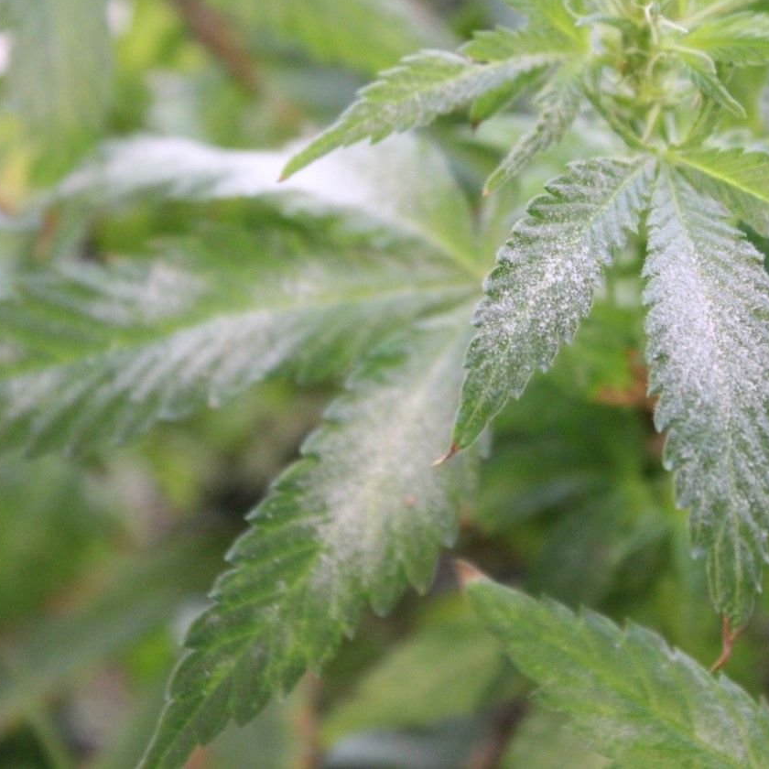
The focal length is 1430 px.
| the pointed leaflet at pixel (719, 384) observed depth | 19.4cm |
